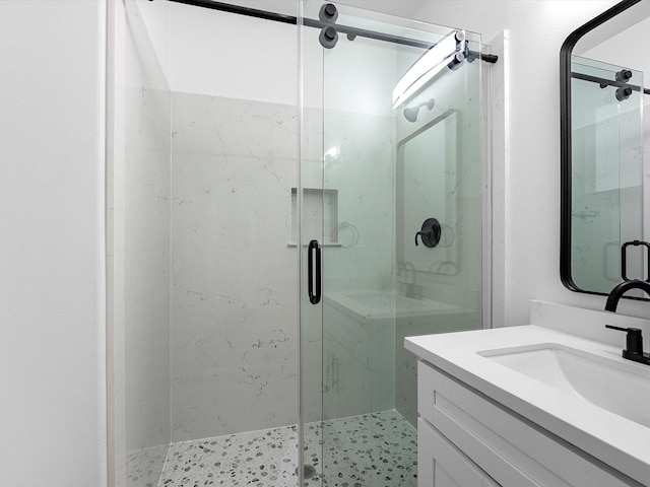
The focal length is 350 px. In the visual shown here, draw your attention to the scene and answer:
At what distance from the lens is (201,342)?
2084mm

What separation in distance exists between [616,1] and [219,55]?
1923 mm

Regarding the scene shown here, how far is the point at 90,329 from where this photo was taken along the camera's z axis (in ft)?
3.37

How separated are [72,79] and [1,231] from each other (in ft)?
1.59

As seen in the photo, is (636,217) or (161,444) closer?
(636,217)

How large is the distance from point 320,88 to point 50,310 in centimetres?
119

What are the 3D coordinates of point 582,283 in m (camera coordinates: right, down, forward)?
(0.88, 0.14, 1.18)

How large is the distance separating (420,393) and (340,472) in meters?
0.68

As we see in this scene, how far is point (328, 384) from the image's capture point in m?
1.42

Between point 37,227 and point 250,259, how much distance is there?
121 cm

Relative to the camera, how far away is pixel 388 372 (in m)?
1.54

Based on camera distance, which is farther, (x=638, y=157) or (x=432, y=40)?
(x=432, y=40)

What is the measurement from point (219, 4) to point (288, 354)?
1878mm

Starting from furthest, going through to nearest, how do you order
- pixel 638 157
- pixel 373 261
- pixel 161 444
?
pixel 161 444 → pixel 373 261 → pixel 638 157

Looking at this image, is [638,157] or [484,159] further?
[484,159]

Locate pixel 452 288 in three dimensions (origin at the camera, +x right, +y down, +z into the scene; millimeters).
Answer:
(586, 208, 1587)

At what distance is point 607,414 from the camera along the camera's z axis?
607 mm

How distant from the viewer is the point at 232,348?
213 centimetres

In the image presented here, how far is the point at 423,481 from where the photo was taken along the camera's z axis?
3.34 ft

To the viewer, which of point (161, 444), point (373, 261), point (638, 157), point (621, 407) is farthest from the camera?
point (161, 444)

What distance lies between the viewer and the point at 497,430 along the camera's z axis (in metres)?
0.73

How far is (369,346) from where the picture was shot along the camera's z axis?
1.50 meters

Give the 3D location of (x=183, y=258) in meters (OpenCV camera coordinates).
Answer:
(-0.84, 0.09, 2.05)
